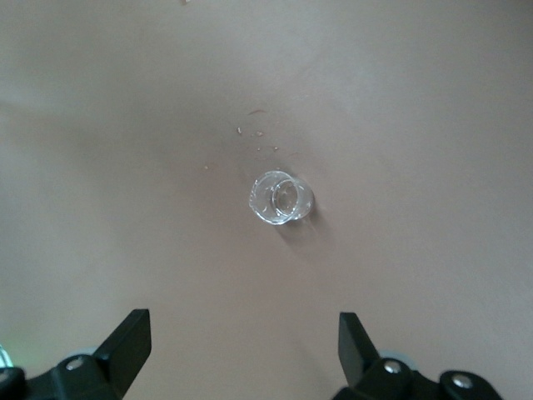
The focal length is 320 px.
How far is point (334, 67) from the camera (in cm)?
33.4
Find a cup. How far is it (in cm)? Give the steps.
Location: (281, 199)
Edge pixels: (253, 186), (308, 212)
Apparent span = sqrt((308 - 253)^2 + (212 - 186)^2) = 61 px
Actual span: about 6.9 cm
Distance = focal length * actual span / apparent span = 320 * 6.9 / 61 = 36.2 cm
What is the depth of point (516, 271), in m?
0.27
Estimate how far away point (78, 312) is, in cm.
46.3
